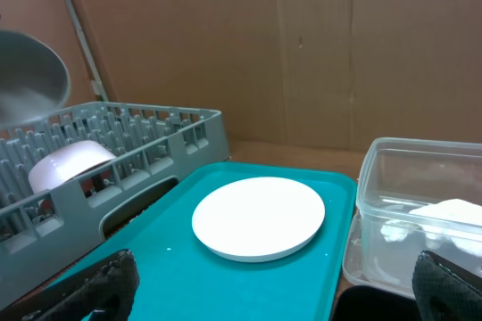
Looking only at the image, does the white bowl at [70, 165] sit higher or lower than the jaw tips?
In the image, the white bowl at [70, 165] appears higher than the jaw tips.
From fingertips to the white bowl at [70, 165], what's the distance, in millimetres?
The white bowl at [70, 165] sits 407 mm from the gripper's fingertips.
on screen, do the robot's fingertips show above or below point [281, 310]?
The robot's fingertips appear above point [281, 310] in the image.
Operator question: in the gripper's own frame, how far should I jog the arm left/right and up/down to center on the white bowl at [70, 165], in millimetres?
The sideways and vertical offset from the gripper's axis to the white bowl at [70, 165] is 280 mm to the left and 99 mm down.
